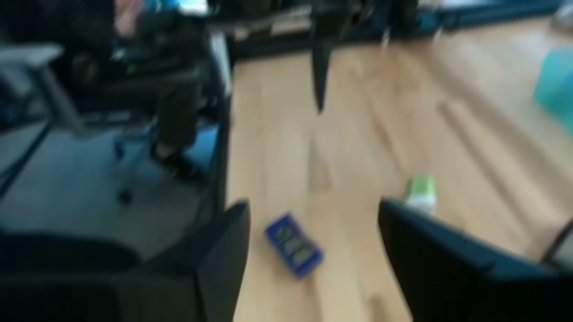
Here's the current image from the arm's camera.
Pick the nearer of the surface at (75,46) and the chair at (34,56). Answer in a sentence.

For the surface at (75,46) versus the chair at (34,56), closer to the camera is the chair at (34,56).

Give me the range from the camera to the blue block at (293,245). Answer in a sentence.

The blue block at (293,245) appears at a camera distance of 300 mm.

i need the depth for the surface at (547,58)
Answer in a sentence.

Looking through the camera, the surface at (547,58) is about 414 mm away.

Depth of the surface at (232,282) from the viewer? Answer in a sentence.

In camera coordinates, the surface at (232,282) has a depth of 83 mm.

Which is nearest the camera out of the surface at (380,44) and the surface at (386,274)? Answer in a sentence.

Between the surface at (380,44) and the surface at (386,274), the one closer to the camera is the surface at (386,274).

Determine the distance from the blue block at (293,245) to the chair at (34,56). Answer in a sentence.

The distance from the blue block at (293,245) to the chair at (34,56) is 1009 mm.

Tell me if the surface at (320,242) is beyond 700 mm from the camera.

No

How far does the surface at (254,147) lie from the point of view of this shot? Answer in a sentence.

The range from the camera to the surface at (254,147) is 422 mm.

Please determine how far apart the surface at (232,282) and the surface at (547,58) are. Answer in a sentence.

A string stretched from the surface at (232,282) to the surface at (547,58) would measure 540 mm.

